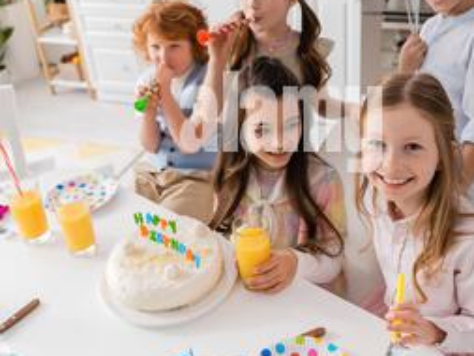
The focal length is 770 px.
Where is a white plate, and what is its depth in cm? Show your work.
Pixel: (180, 311)
Edge pixels: (120, 317), (237, 278)
Apparent span = sqrt((237 - 120)^2 + (317 - 278)^2) = 123 px
Actual span: about 21.1 cm
Distance = focal length * actual span / apparent span = 770 * 21.1 / 123 = 132.1 cm
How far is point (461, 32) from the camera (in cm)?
181.6
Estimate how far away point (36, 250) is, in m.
1.539
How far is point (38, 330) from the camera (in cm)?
132.1
